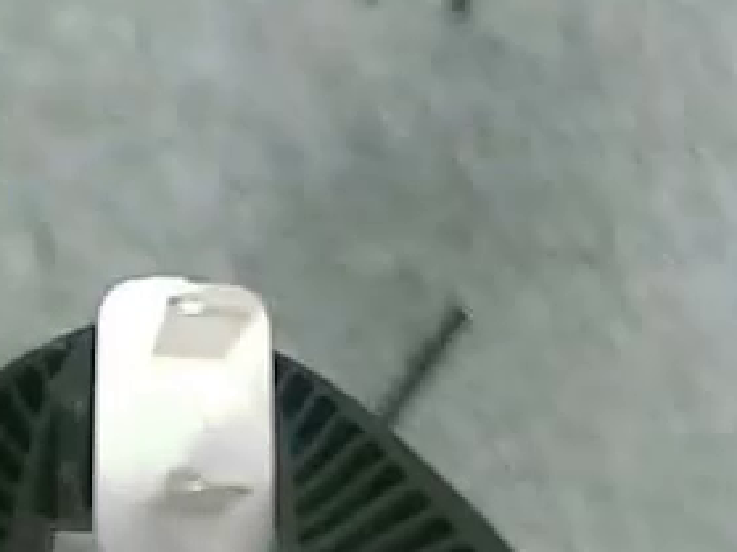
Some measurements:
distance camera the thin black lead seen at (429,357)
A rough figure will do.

34 centimetres

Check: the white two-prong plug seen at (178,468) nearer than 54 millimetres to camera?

no

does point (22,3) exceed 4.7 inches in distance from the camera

yes

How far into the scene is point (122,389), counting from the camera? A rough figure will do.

12 centimetres

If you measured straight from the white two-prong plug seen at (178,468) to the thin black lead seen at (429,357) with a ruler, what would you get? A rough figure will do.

23 centimetres

